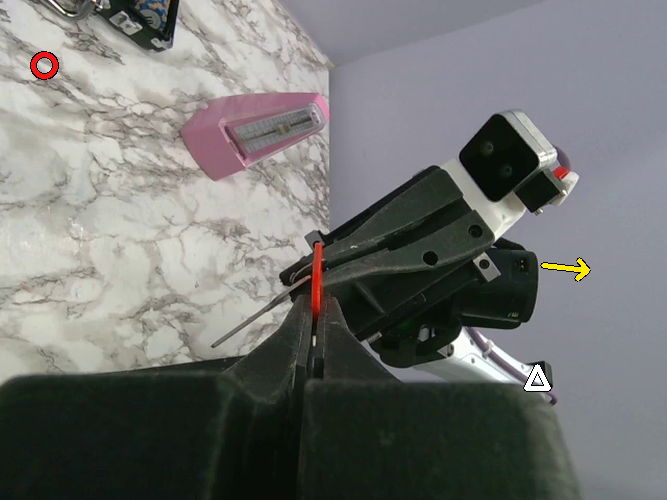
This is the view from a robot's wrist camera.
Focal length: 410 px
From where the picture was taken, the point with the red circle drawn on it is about 16.6 in away.
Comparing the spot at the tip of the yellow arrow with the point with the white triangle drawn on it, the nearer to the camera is the point with the white triangle drawn on it.
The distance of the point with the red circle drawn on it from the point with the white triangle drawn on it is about 25.2 in.
